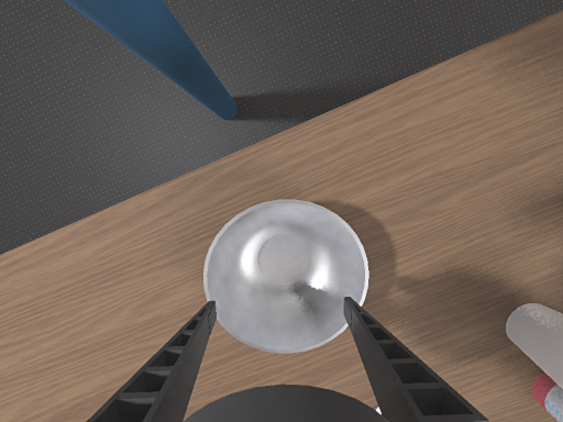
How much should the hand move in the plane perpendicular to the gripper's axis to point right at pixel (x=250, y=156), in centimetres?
left: 2.6 cm; up: 10.5 cm
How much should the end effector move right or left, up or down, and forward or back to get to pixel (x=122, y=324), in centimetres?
left: 16.2 cm; down: 6.5 cm; forward: 7.6 cm
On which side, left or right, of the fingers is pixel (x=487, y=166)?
right
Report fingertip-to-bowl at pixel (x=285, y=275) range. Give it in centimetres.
7.4 cm
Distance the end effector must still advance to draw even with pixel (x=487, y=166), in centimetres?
8.0 cm
